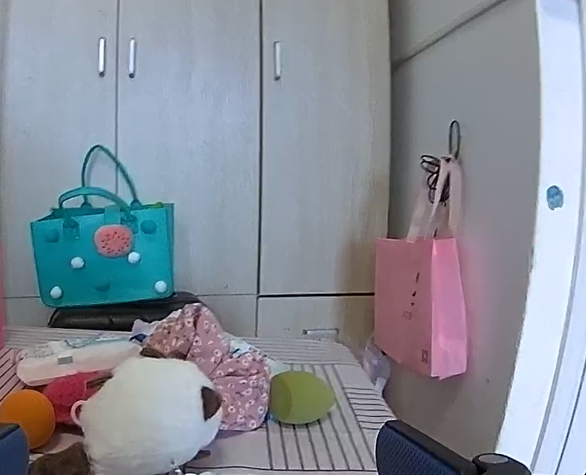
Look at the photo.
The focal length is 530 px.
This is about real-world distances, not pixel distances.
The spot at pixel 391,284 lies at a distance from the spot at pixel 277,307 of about 1.1 feet.
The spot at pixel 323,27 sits 4.4 feet from the camera.
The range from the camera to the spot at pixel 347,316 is 4.8 feet.
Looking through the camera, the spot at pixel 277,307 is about 4.6 feet away.
